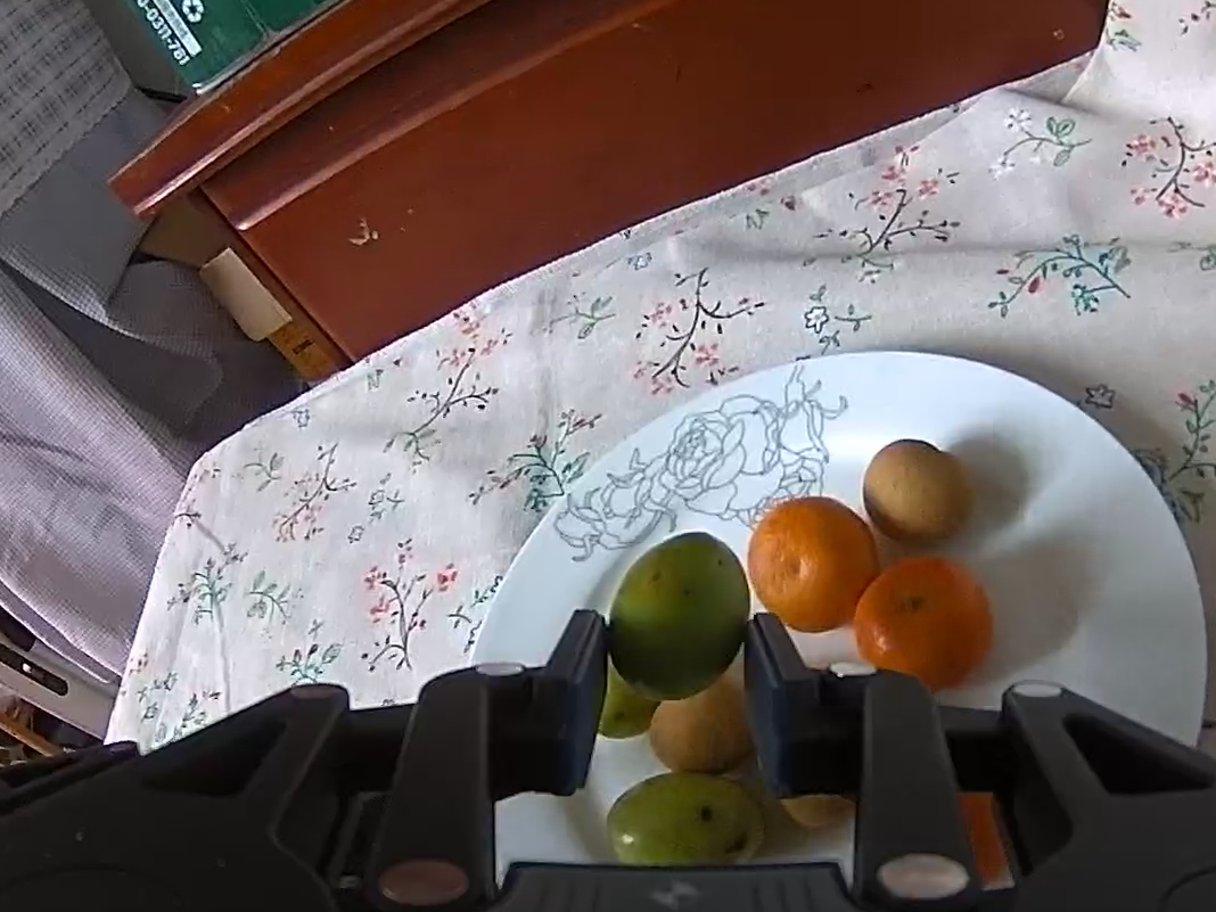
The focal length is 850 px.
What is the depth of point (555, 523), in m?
0.274
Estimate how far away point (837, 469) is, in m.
0.250
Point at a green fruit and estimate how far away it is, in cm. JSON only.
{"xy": [680, 605], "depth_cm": 14.0}
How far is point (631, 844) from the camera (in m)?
0.179
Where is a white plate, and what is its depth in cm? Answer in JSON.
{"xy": [1078, 553], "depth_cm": 19.4}
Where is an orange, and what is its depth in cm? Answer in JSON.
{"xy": [812, 559], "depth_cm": 20.4}
